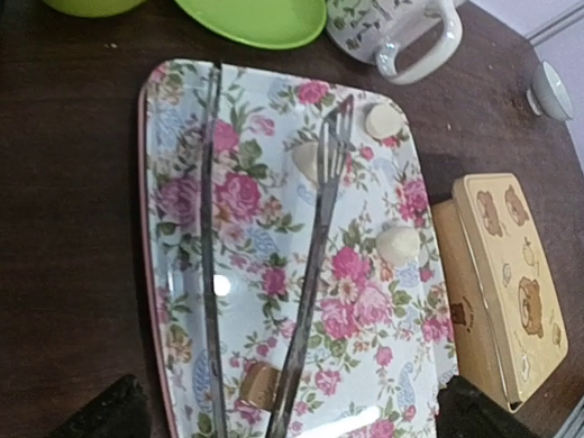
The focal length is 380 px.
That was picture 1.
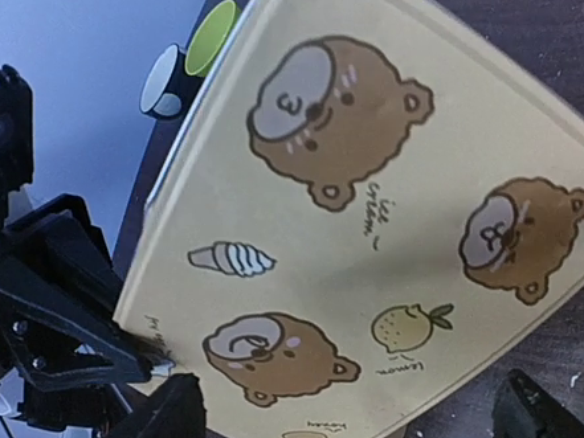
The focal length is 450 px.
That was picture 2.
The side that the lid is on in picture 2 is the right.
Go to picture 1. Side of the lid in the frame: right.
